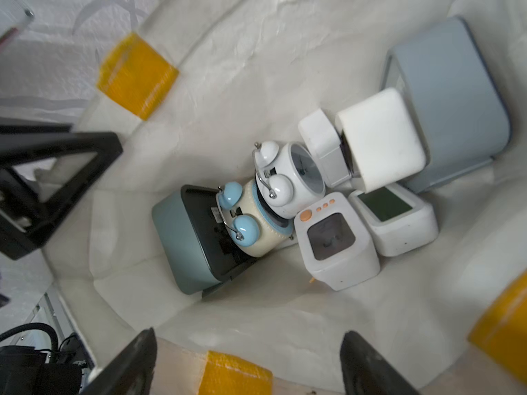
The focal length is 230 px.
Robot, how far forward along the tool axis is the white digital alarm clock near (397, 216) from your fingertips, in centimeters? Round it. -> 12
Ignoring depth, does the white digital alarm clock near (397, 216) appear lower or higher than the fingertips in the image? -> higher
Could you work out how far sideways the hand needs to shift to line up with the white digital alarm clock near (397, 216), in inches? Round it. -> right 5
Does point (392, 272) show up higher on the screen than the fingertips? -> yes
